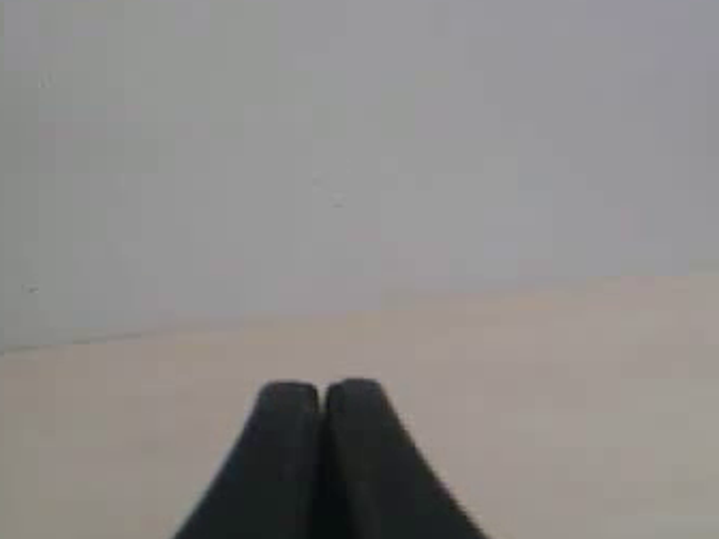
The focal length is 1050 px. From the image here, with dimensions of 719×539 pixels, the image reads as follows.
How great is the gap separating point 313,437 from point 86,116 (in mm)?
608

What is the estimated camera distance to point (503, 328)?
72.5 centimetres

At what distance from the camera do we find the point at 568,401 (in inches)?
25.01

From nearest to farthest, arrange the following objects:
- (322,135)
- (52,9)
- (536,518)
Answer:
(536,518)
(52,9)
(322,135)

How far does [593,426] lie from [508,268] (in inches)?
7.03

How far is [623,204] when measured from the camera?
757 mm

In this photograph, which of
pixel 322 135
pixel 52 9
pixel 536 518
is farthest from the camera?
pixel 322 135

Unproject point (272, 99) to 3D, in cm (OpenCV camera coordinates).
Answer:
(-5.7, -11.2, 68.7)

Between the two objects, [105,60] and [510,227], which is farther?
[510,227]

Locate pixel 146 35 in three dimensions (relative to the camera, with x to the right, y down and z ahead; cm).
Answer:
(-13.6, -14.9, 65.8)

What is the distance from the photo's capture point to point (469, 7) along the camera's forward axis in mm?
679

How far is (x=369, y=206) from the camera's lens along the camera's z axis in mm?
729

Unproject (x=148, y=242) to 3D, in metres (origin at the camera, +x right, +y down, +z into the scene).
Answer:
(-0.144, -0.018, 0.716)

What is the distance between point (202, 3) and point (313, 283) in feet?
0.70

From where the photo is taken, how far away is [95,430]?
0.63 m

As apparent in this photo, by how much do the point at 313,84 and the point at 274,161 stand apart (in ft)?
0.19

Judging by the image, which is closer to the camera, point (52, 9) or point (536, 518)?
point (536, 518)

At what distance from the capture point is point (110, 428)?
0.63 m

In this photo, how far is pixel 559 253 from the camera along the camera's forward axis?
0.77 meters

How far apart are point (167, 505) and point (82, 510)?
0.149 feet

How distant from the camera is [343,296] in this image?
75.5 centimetres

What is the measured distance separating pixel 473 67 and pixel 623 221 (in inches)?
6.42

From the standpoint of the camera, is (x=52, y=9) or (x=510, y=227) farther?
(x=510, y=227)
